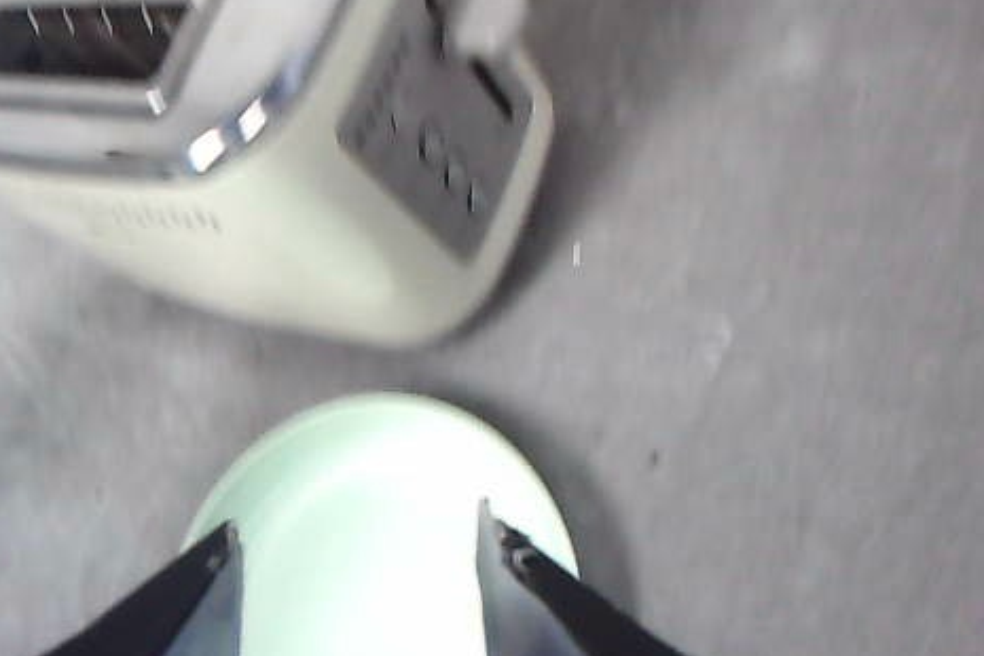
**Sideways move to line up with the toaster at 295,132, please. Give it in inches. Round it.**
1 in left

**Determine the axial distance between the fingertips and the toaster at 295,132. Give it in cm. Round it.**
21 cm

